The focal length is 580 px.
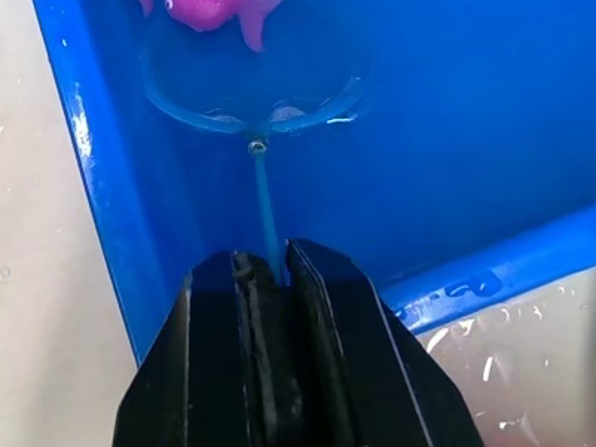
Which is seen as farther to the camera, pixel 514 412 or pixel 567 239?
pixel 514 412

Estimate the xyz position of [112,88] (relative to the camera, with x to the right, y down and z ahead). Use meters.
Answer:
(-0.037, -0.027, 0.111)

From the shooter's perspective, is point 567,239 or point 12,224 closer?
point 567,239

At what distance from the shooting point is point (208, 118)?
170 mm

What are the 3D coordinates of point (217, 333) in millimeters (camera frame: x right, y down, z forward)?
(-9, 12, 65)

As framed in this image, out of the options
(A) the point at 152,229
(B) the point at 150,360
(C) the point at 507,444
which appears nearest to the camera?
(B) the point at 150,360

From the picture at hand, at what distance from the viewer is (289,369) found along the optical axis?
0.218ft

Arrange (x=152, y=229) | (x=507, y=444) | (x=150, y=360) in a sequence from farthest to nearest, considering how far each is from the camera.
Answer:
(x=507, y=444), (x=152, y=229), (x=150, y=360)

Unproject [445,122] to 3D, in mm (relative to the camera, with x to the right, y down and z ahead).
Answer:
(44, -30, 180)

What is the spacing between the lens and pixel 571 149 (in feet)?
0.594

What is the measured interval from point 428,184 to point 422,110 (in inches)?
0.92

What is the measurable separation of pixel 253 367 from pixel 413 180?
11.8cm

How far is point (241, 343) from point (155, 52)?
13.8cm

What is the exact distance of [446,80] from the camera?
0.602 feet

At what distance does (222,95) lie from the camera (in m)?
0.173

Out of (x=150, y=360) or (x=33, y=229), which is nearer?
(x=150, y=360)

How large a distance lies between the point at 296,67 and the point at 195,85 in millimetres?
31

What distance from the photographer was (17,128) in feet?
0.673

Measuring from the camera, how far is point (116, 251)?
101mm

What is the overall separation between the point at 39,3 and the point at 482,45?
0.437 feet

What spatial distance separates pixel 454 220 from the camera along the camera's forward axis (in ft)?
0.569

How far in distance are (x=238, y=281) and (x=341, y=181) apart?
96 millimetres

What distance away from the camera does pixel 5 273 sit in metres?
0.197
